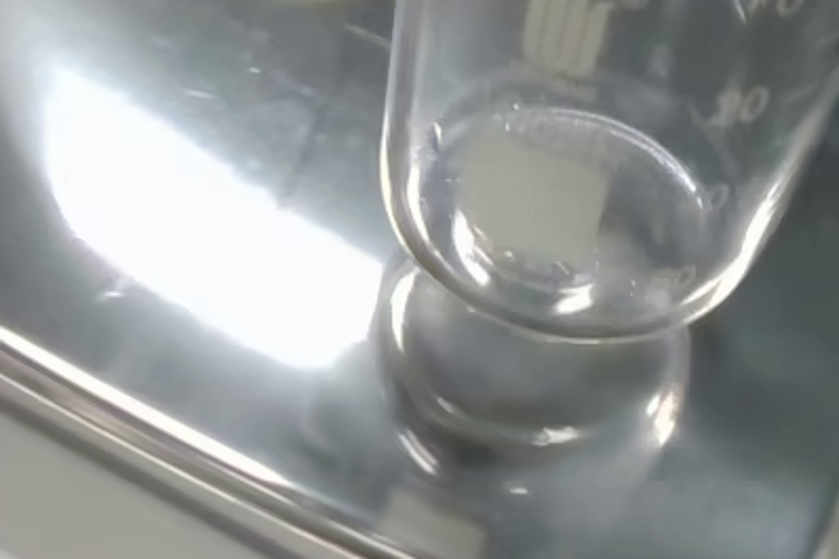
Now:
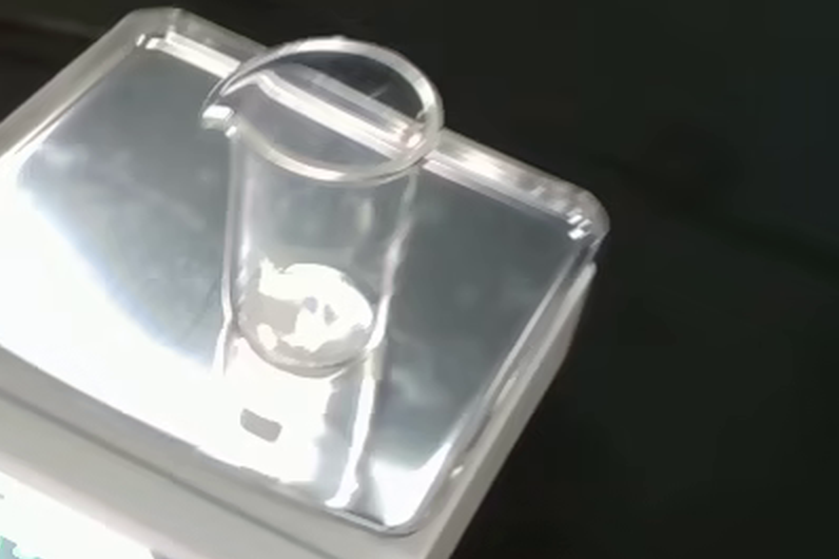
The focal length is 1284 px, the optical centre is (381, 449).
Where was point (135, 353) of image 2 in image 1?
[164, 269]
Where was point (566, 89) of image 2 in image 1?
out of view
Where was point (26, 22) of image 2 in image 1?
out of view
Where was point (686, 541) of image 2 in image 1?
out of view
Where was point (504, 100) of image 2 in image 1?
out of view
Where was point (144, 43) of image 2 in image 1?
out of view
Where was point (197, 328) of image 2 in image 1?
[293, 211]
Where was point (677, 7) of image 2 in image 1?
out of view
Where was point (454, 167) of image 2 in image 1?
out of view
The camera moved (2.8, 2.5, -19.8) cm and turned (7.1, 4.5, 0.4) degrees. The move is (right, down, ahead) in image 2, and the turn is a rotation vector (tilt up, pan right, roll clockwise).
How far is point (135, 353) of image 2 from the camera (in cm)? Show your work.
Same point in image 1: (164, 269)
Lens distortion: small
With the camera's turn undone = (164, 269) rotated by (-7.1, -4.5, -0.4) degrees = (60, 430)
Shift in y = 430 - 353 = 77 px
Pixels from centre = 430 - 449 = -19 px
Depth = (focal length · move down - pixels from centre · move ahead) / shift = (1284 · 2.5 - (-19) · (-19.8)) / 77 = (3210 - 376.2) / 77 = 2833.8 / 77 = 36.8 cm
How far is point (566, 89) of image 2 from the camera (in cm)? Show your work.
Same point in image 1: out of view, so can't triangulate
Depth by eye ≈ 57.7 cm
